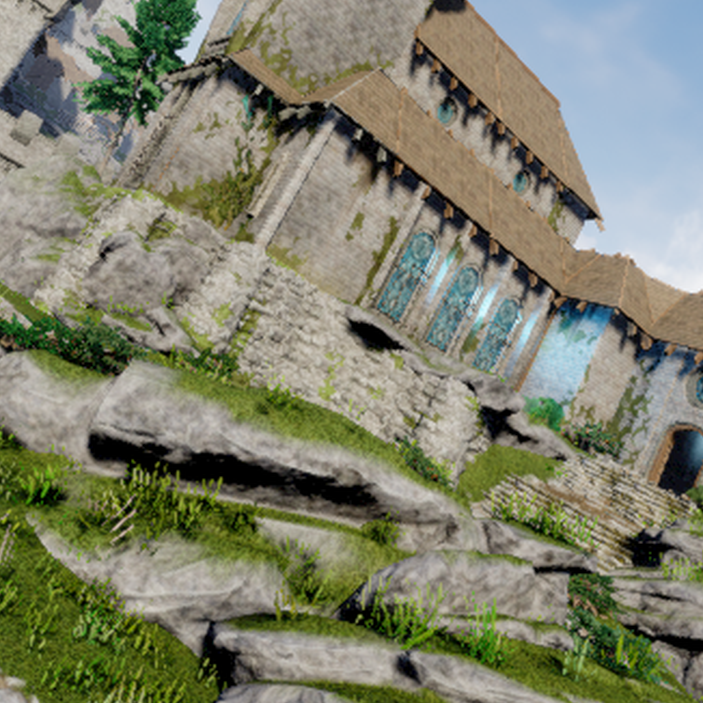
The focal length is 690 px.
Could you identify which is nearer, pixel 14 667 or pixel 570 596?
pixel 14 667

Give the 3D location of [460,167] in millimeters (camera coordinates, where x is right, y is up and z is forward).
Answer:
(4643, 7955, 28421)

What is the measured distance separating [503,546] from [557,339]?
66.3 ft

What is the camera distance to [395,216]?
86.3 ft

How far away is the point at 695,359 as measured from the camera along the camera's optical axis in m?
29.2

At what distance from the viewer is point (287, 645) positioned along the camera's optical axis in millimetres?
9604

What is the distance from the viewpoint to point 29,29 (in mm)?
50252

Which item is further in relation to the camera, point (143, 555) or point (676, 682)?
point (676, 682)

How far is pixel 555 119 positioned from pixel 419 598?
106 ft

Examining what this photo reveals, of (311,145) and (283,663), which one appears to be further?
(311,145)

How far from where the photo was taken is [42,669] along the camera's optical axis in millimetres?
8853

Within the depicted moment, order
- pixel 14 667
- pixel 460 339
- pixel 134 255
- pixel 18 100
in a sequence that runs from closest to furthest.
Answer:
pixel 14 667, pixel 134 255, pixel 460 339, pixel 18 100

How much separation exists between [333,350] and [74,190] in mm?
12771

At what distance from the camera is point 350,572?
41.3 ft

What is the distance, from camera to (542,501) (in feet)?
76.7

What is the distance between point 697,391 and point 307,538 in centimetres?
2277

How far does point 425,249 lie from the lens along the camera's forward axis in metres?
27.6

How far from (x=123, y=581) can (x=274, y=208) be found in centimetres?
1481

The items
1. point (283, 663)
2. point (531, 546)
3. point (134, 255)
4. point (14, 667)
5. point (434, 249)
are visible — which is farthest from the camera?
point (434, 249)

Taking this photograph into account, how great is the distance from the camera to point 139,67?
3357 centimetres

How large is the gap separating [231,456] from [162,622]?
9.21ft

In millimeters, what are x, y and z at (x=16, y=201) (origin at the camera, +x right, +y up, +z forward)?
(-14429, 6584, 28930)

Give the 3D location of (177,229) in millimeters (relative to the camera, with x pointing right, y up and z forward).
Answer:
(-6181, 4470, 24164)
